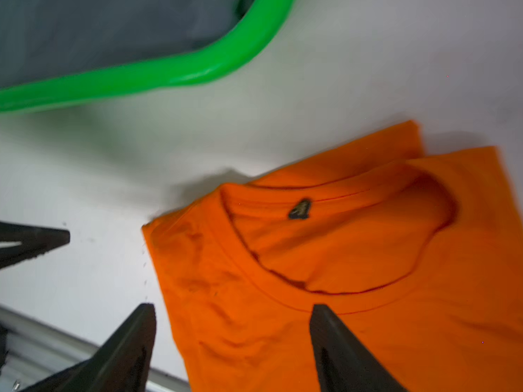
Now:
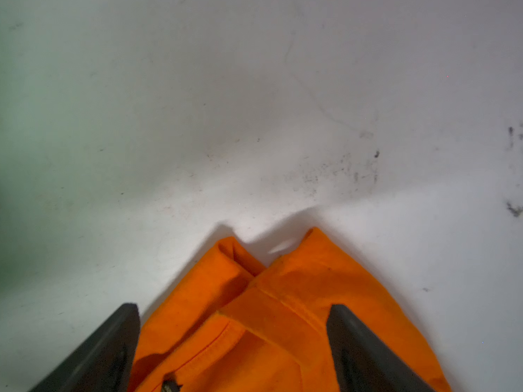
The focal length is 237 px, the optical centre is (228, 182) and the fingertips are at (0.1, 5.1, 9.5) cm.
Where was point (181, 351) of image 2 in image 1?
[327, 188]
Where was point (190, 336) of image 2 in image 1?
[347, 178]
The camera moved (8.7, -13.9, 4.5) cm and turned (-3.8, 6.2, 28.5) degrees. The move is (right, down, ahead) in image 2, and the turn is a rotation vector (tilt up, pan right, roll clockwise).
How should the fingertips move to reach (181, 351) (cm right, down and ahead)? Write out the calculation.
Same point in image 1: (327, 188)
Lens distortion: small
Corrected for the turn = (327, 188) rotated by (3.8, -6.2, -28.5) degrees = (287, 133)
Shift in y = 133 − 351 = -218 px
Pixels from centre = 133 − 182 = -49 px
Depth = (focal length × move down − pixels from centre × move ahead) / shift = (237 × (-13.9) − (-49) × 4.5) / (-218) = (-3294.3 − (-220.5)) / (-218) = -3073.8 / (-218) = 14.1 cm
Right of the camera ≈ -2.8 cm
Down from the camera ≈ 9.4 cm
From the fingertips = (right, down, depth) − fingertips = (-2.8, 9.4, 14.1) − (0.1, 5.1, 9.5) = (-2.9, 4.3, 4.6) cm
Between the fingers? no
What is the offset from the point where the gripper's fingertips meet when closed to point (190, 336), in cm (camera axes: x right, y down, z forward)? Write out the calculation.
Same point in image 1: (347, 178)
Lens distortion: small
Corrected for the turn = (347, 178) rotated by (3.8, -6.2, -28.5) degrees = (299, 115)
Shift in y = 115 − 336 = -221 px
Pixels from centre = 115 − 182 = -67 px
Depth = (focal length × move down − pixels from centre × move ahead) / shift = (237 × (-13.9) − (-67) × 4.5) / (-221) = (-3294.3 − (-301.5)) / (-221) = -2992.8 / (-221) = 13.5 cm
Right of the camera ≈ -2.2 cm
Down from the camera ≈ 8.2 cm
From the fingertips = (right, down, depth) − fingertips = (-2.2, 8.2, 13.5) − (0.1, 5.1, 9.5) = (-2.3, 3.1, 4.0) cm
Between the fingers? no
